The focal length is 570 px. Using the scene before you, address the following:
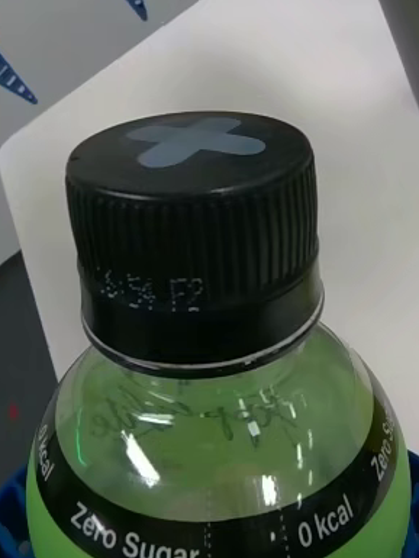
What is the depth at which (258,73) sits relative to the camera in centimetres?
73.1

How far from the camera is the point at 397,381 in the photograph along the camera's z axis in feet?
1.37

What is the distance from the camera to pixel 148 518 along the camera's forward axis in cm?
9.0

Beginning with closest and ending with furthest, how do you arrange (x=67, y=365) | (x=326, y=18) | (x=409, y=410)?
(x=409, y=410) → (x=67, y=365) → (x=326, y=18)

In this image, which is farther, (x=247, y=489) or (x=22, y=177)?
(x=22, y=177)

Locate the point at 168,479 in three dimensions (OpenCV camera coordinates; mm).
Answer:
(-6, 31, 91)

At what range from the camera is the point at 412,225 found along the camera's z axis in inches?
19.26

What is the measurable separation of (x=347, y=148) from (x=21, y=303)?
159.4 centimetres

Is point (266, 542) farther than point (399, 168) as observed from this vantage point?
No

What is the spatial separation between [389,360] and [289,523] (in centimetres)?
36.2

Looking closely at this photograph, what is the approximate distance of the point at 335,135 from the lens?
0.60m

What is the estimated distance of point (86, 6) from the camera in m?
1.69

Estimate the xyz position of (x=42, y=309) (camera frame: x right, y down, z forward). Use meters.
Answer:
(-0.185, 0.033, 0.642)

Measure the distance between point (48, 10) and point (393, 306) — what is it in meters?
1.57

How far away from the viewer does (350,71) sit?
64.8 centimetres

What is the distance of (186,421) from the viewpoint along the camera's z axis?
0.304ft

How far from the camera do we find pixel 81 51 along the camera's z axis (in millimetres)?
1754

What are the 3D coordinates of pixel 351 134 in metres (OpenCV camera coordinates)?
(0.149, -0.152, 0.588)

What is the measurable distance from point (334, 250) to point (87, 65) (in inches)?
59.68

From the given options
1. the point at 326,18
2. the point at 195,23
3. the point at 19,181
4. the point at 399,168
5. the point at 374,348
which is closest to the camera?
the point at 374,348

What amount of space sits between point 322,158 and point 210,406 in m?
0.53

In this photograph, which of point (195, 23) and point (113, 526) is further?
point (195, 23)

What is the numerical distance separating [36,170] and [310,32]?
43.1 centimetres
